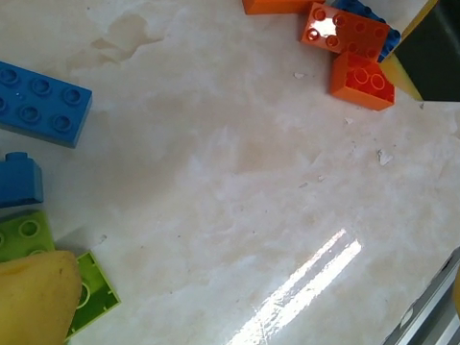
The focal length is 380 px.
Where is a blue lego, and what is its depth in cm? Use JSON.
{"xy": [7, 96], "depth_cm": 19.6}
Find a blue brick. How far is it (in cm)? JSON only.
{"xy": [12, 183], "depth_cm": 17.7}
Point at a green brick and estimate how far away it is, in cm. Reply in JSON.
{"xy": [99, 298], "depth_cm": 19.0}
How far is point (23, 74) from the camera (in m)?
0.200
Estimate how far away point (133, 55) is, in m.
0.247
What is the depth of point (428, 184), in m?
0.321
